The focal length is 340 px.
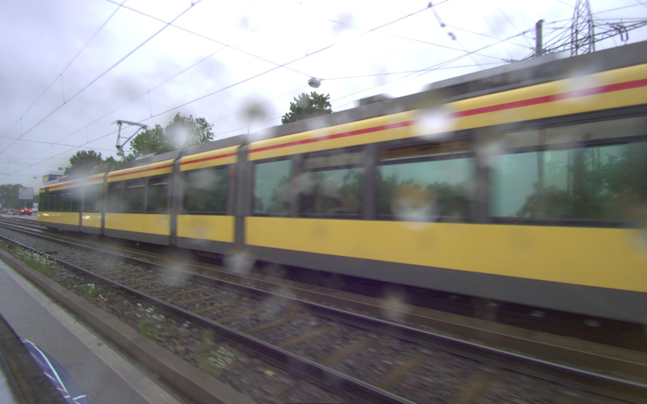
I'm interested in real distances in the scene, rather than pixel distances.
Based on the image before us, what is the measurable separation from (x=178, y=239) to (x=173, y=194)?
1392mm

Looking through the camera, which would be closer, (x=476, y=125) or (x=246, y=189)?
(x=476, y=125)

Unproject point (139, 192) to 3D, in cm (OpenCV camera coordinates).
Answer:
(-640, -29, 1203)

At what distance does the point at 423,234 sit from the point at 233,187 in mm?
5161

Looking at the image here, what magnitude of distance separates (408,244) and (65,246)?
1569 cm

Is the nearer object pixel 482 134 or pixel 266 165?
pixel 482 134

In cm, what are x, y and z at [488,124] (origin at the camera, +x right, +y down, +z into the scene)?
(228, -101, 453)

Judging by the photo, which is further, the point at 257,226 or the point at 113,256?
the point at 113,256

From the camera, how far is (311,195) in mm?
6442

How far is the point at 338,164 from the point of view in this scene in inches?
244

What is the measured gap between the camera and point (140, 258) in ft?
35.5

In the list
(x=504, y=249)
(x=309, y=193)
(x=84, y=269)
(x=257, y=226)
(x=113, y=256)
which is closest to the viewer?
(x=504, y=249)

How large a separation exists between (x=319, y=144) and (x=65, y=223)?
1866 cm

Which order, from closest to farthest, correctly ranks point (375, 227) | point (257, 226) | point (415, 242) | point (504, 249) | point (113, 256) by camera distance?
point (504, 249), point (415, 242), point (375, 227), point (257, 226), point (113, 256)

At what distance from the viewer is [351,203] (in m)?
5.84

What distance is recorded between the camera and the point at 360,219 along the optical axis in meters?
5.74

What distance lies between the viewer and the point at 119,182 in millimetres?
13634

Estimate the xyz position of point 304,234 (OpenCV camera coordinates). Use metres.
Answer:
(-0.27, 0.65, 6.57)

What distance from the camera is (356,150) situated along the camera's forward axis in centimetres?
584

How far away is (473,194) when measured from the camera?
182 inches

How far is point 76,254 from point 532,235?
14171 millimetres

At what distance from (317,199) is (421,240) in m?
2.18

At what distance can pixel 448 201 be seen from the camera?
15.7 feet
